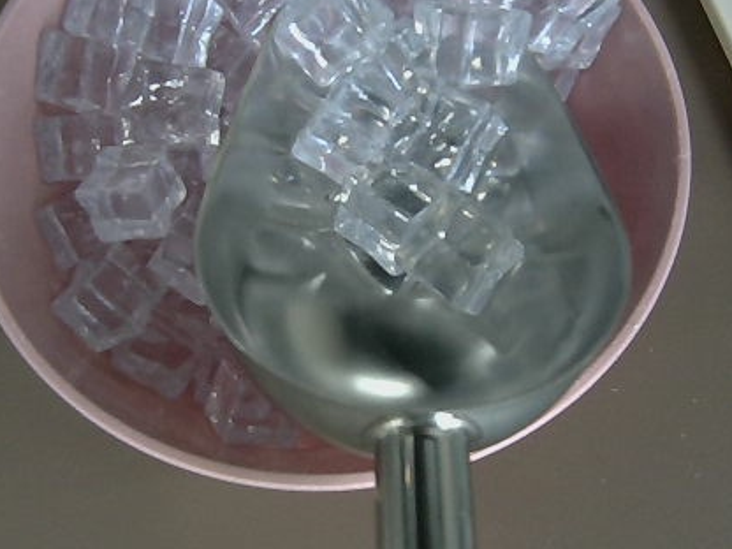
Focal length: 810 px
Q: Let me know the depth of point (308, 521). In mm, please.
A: Approximately 279 mm.
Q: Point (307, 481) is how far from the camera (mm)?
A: Approximately 188 mm.
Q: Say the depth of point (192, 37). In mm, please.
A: Approximately 254 mm.
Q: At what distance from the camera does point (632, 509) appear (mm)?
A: Approximately 283 mm.
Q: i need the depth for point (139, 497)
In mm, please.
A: Approximately 280 mm.
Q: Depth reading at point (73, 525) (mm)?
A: Approximately 276 mm.
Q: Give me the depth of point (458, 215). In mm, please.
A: Approximately 145 mm.
